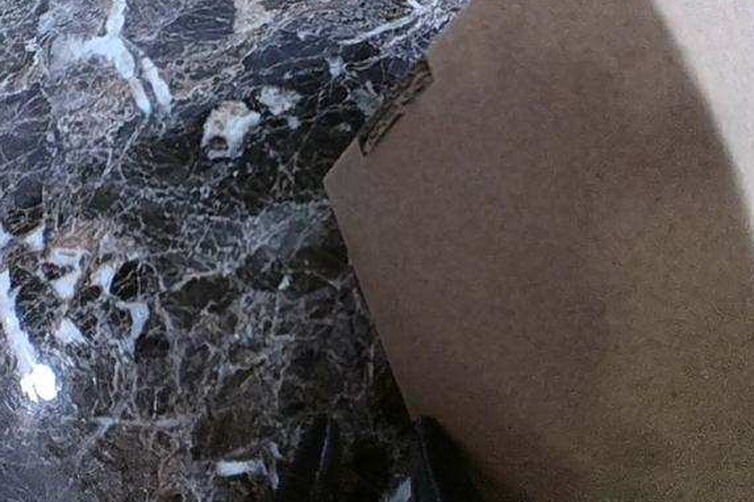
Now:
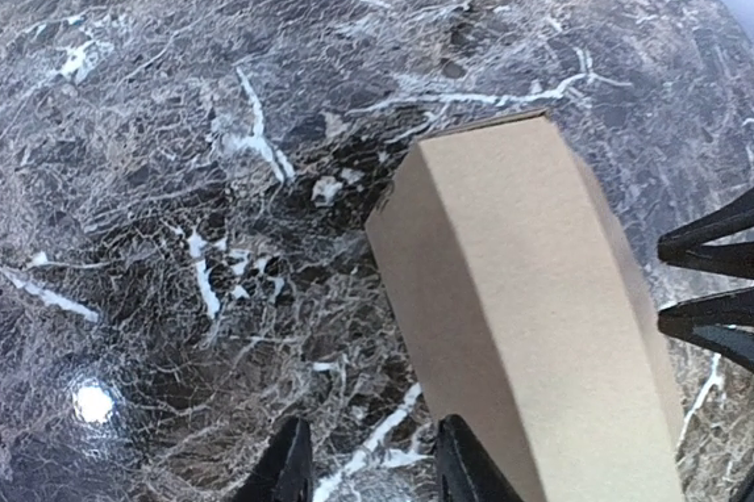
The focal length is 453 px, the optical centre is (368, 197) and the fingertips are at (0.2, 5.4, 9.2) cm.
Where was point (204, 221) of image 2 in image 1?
[8, 196]
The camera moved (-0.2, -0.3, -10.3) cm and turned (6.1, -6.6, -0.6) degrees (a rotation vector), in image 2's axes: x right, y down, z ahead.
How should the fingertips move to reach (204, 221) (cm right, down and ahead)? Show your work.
In image 1: (8, 196)
Lens distortion: too large to triangulate
Depth by eye ≈ 19.7 cm
Right of the camera ≈ -7.5 cm
Down from the camera ≈ 1.1 cm
From the fingertips = (right, down, depth) − fingertips = (-7.5, 1.1, 19.7) − (0.2, 5.4, 9.2) = (-7.7, -4.3, 10.5) cm
Between the fingers? no
